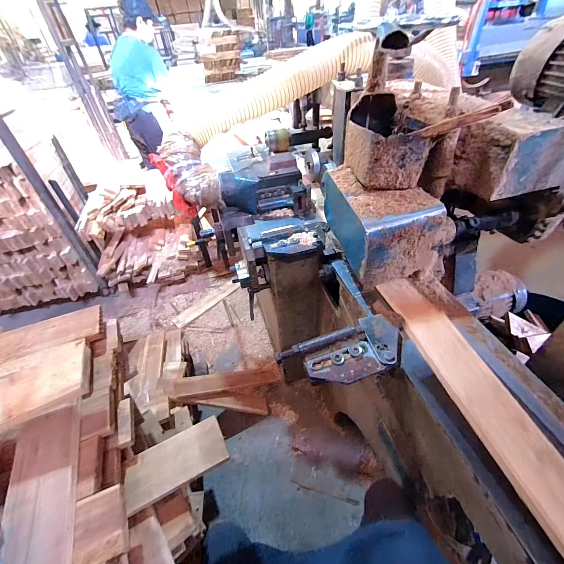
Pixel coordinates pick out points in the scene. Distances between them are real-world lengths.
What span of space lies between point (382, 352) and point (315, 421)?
40.03 inches

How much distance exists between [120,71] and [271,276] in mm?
2318

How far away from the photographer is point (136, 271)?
1863 mm

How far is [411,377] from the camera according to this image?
57.0 cm

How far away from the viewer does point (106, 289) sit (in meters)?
2.112

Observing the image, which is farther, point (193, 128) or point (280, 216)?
point (193, 128)

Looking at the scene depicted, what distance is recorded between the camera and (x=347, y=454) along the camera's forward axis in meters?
1.230

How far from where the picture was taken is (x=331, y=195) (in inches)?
31.32

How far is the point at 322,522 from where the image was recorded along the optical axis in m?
1.097

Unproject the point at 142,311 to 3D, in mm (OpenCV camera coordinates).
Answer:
(-957, 199, 1998)

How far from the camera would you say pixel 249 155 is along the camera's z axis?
1563 mm

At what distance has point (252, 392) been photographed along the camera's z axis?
1453 millimetres

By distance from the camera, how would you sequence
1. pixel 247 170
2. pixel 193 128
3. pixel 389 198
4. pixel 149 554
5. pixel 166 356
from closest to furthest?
pixel 149 554 < pixel 389 198 < pixel 247 170 < pixel 166 356 < pixel 193 128

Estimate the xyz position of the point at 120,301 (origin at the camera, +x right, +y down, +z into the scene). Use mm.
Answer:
(-1213, 145, 2189)

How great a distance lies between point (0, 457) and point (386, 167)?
2.834ft

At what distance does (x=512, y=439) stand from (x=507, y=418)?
0.028 m

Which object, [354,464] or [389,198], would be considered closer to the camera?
[389,198]

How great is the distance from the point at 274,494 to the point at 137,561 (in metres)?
0.879

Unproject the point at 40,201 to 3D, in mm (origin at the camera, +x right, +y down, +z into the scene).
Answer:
(-1294, -432, 1563)

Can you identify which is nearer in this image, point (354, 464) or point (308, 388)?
point (354, 464)

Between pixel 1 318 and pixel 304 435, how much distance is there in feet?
7.542

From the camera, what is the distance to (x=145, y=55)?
7.170 ft

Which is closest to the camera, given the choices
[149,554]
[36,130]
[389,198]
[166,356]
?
[149,554]
